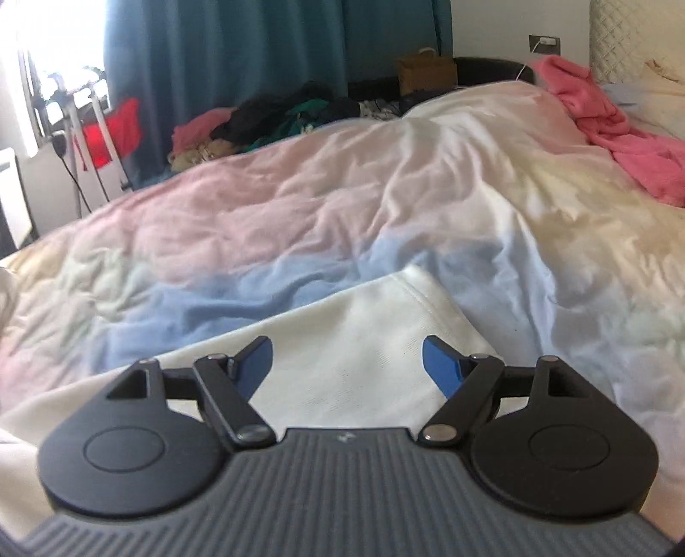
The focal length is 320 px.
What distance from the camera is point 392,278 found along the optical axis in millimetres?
234

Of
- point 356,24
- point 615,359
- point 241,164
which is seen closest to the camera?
point 615,359

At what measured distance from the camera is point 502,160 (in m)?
0.391

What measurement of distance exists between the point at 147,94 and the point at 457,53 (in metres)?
1.666

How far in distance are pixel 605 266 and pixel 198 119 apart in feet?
4.587

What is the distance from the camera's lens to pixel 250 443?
2.12 inches

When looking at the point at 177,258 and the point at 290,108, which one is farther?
the point at 290,108

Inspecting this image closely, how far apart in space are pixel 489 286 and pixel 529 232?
79 millimetres

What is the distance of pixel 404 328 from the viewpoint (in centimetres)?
20.2

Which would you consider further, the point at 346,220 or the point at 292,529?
the point at 346,220

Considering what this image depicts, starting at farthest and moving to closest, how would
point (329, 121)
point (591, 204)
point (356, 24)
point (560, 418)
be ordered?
point (356, 24) > point (329, 121) > point (591, 204) > point (560, 418)

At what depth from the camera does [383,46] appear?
1.364m

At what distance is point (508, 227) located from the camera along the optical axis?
288mm

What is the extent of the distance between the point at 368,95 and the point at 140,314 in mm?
1501

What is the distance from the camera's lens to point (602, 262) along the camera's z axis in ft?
0.821

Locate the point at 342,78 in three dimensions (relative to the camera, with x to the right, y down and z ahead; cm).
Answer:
(-3.2, -92.0, 135.2)

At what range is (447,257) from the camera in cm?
28.1

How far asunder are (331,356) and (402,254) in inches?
5.11

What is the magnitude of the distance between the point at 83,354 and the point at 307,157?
38.3 cm

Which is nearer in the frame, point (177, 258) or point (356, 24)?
point (177, 258)

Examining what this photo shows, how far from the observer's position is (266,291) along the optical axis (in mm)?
265

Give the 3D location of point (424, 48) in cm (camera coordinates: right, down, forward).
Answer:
(41.6, -121.7, 143.1)

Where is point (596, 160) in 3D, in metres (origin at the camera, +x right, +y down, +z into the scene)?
(0.412, -0.179, 0.392)
